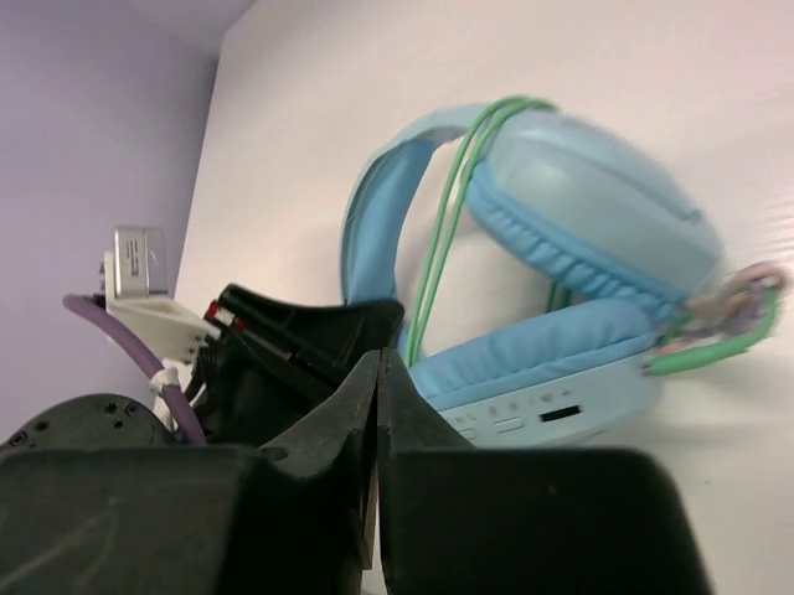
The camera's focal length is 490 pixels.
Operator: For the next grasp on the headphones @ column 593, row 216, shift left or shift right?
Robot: right
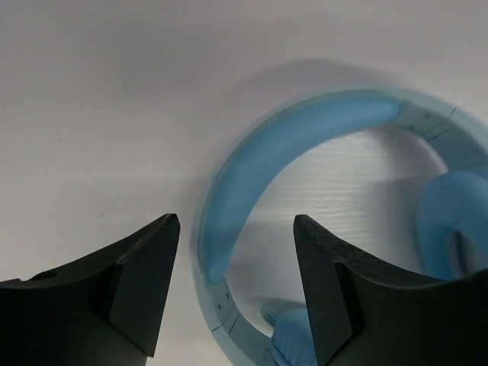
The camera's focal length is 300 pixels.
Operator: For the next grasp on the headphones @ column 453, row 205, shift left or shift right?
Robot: right
